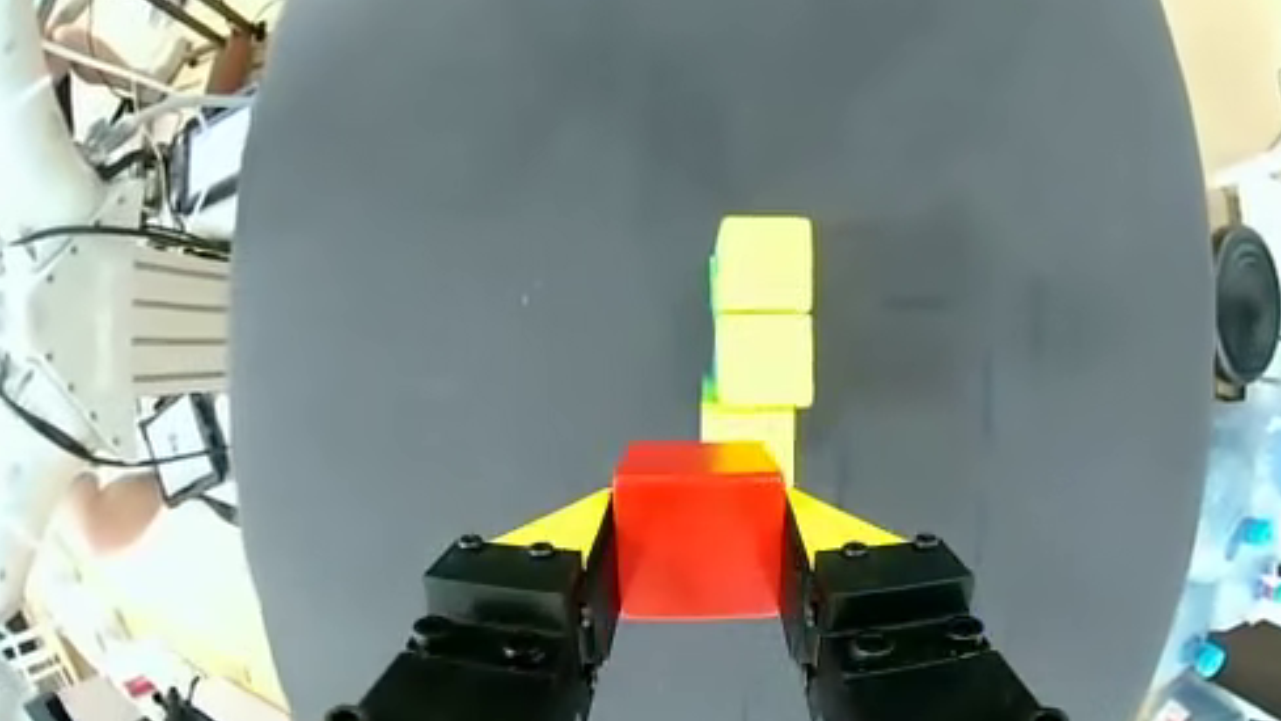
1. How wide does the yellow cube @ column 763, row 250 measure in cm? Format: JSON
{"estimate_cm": 3.2}
